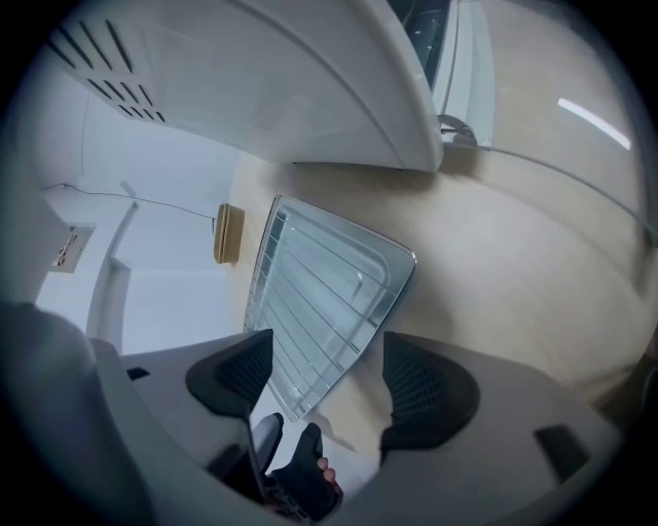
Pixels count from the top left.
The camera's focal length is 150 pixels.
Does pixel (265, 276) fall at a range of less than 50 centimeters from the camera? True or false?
True.
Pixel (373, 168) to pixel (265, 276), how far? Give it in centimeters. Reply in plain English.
Measured point to point, pixel (373, 168) and pixel (265, 276) are 23.7 centimeters apart.
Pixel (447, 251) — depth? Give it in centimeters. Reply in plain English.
From the viewpoint of this photo, pixel (447, 251) is 9.8 centimeters away.
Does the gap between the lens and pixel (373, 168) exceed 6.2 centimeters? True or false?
True.
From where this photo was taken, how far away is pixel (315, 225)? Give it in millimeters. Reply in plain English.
The distance from the camera to pixel (315, 225) is 189 millimeters.
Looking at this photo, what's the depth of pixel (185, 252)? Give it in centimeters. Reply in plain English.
Pixel (185, 252) sits 97.6 centimeters from the camera.
